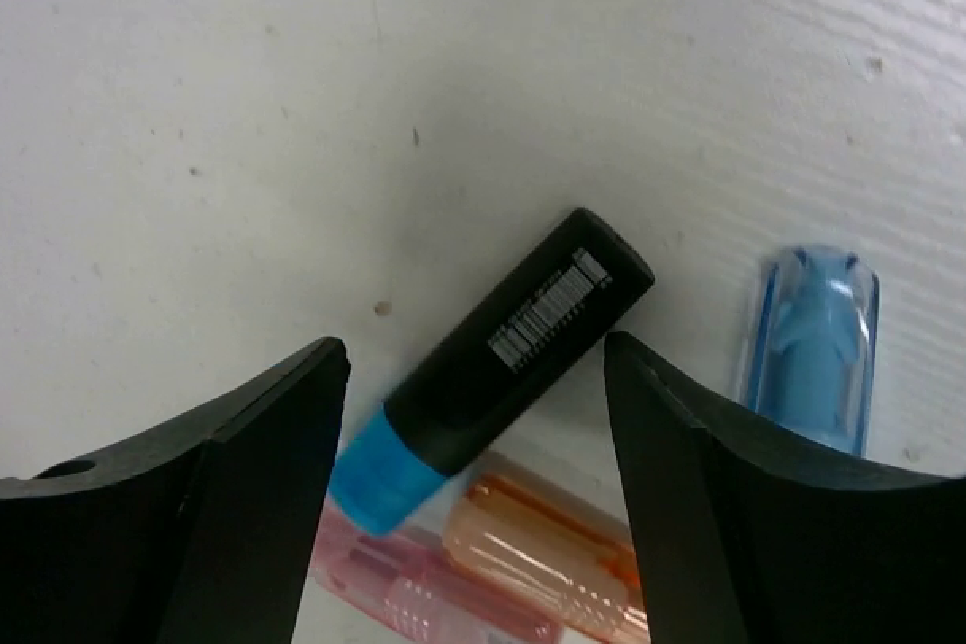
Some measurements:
fingertips → the orange highlighter at x=550, y=557: 5.6 centimetres
lens-to-blue cap at x=385, y=476 distance: 15.4 centimetres
the blue cap at x=385, y=476 left-right offset from the gripper axis: 2.2 centimetres left
